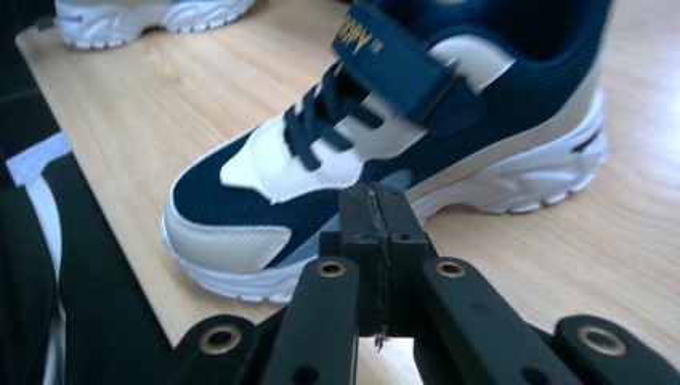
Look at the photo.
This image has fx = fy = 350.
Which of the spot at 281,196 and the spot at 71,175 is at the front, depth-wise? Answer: spot at 281,196
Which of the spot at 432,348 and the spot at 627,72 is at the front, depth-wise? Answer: spot at 432,348
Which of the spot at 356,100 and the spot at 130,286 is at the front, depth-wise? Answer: spot at 356,100
